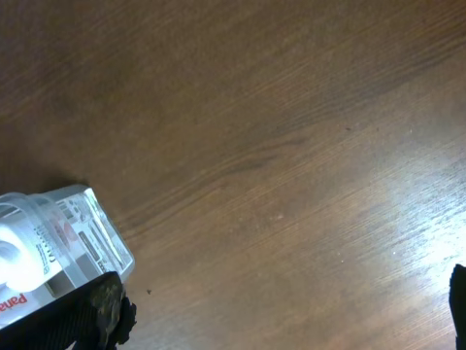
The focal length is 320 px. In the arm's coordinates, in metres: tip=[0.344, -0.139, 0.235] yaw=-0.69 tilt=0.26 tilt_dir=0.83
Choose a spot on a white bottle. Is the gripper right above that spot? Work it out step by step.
White bottle: at (16, 262)
Going straight down, the gripper lands at: (272, 169)
Gap right in the picture ≈ -0.200 m
Gap up in the picture ≈ -0.058 m
Picture right, in the arm's axes = (cos(yaw), sin(yaw)) = (cos(-0.69), sin(-0.69)) = (0.771, -0.637)
Picture up, in the arm's axes = (-sin(yaw), cos(yaw)) = (0.637, 0.771)
Move = gap right × picture right + gap up × picture up = -0.200 × (0.771, -0.637) + (-0.058) × (0.637, 0.771) = (-0.191, 0.083) m
Target = tip + move = (0.344, -0.139) + (-0.191, 0.083) = (0.153, -0.056) m
Length of the move = √((-0.191)² + 0.083²) = 0.208 m
Lined up (within 0.02 m)? 0.208 ≥ 0.02, so no
